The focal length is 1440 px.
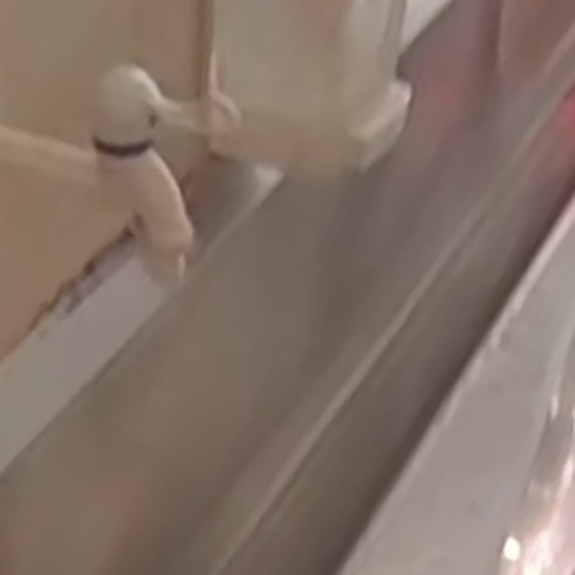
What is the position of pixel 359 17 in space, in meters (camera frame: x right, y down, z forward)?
(0.044, -0.170, 0.952)

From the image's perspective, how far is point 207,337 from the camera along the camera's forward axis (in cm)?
112.8

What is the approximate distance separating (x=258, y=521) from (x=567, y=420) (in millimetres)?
1007

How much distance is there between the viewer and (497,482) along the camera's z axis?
4.455ft

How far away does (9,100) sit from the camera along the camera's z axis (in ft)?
2.725

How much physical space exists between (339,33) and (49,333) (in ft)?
1.031

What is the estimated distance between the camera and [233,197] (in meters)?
0.993

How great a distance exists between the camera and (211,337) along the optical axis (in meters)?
1.130

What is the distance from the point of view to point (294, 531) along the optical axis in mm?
1343

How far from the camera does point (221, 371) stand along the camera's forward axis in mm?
1169

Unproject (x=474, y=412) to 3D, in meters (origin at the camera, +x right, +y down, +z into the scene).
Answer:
(0.174, 0.117, 1.371)

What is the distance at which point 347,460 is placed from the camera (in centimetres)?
132.0

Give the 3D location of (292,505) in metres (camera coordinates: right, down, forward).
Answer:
(0.005, 0.200, 1.325)

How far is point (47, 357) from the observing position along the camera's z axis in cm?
75.0
